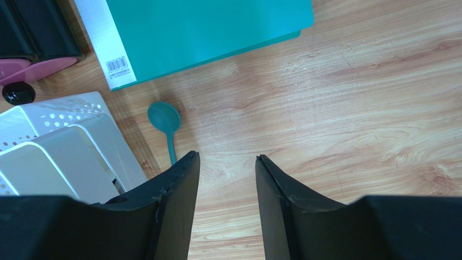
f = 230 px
Give the along-axis distance from the fingertip plane to the teal spoon near (164, 116). Answer: The forward distance from the fingertips along the gripper's pointing direction to the teal spoon near (164, 116) is 110 millimeters.
Need to know: does aligning with the teal spoon near (164, 116) require a leftward move of the jaws? Answer: yes
